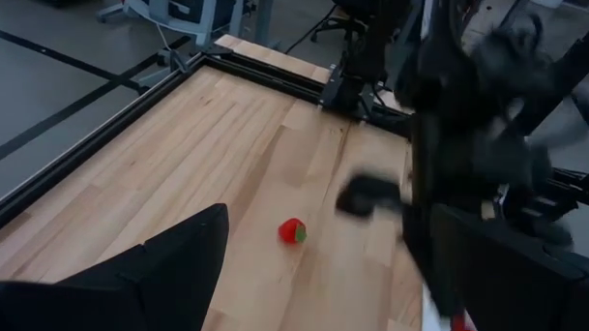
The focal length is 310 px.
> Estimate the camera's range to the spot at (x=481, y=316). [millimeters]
Estimated at 81 mm.
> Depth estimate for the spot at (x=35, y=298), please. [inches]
1.5 in or so.
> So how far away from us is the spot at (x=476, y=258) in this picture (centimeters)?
The depth is 8.2 cm.
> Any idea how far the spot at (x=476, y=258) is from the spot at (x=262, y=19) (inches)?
roughly 107.3 in
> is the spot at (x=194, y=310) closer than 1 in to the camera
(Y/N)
N
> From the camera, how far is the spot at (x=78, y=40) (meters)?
Somewhere near 2.310 m.
